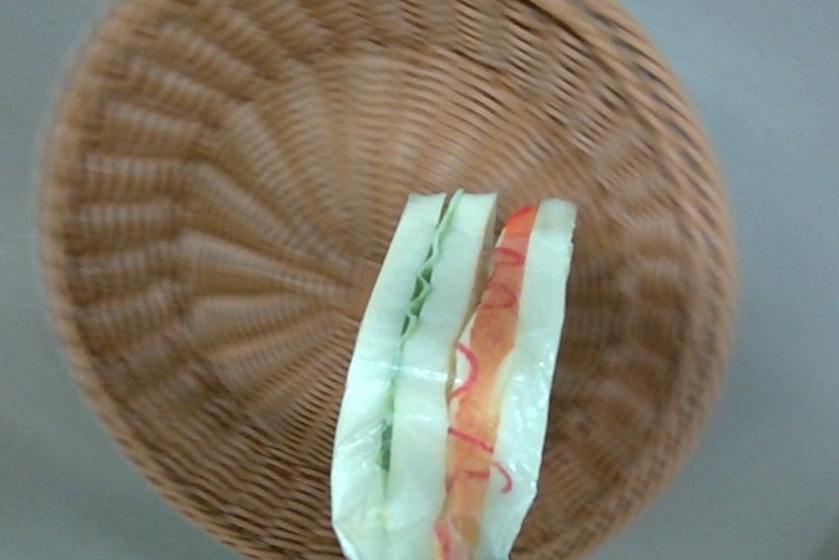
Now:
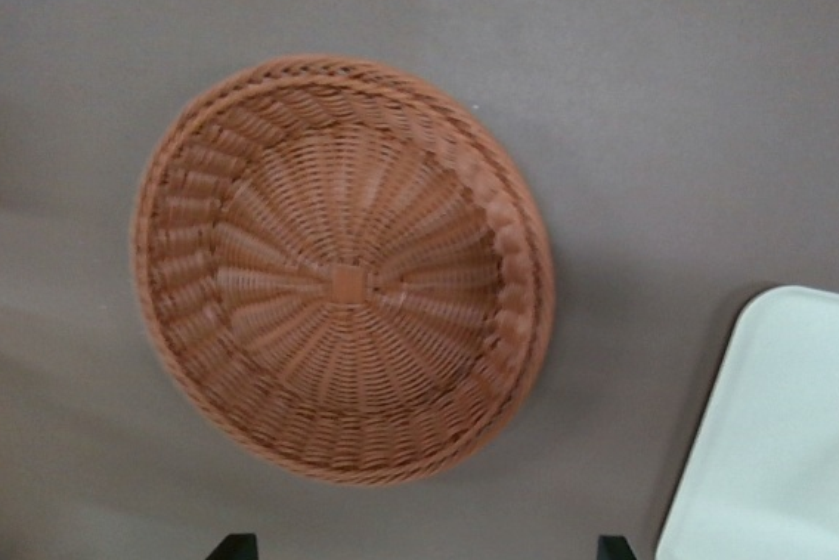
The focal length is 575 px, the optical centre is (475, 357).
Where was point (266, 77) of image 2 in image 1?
out of view
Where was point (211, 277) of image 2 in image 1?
[170, 243]
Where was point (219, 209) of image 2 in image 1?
[203, 140]
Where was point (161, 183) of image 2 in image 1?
[113, 78]
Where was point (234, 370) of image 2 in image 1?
[181, 386]
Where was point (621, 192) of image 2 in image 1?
[823, 240]
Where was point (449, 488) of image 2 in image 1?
out of view
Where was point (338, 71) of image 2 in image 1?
out of view
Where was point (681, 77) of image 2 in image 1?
out of view
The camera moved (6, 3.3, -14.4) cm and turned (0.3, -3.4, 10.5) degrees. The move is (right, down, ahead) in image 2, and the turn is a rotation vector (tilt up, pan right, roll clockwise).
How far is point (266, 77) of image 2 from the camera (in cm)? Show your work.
Match in image 1: out of view, so can't triangulate
Depth by eye ≈ 34.2 cm
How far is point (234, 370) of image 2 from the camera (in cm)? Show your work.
Match in image 1: (181, 386)
Lens distortion: small
Corrected for the turn = (181, 386) rotated by (-0.3, 3.4, -10.5) degrees = (233, 437)
Shift in y = 437 - 370 = 67 px
Pixels from centre = 437 - 357 = 80 px
Depth = (focal length * move down - pixels from centre * move ahead) / shift = (575 * 3.3 - 80 * (-14.4)) / 67 = (1897.5 - (-1152)) / 67 = 3049.5 / 67 = 45.5 cm
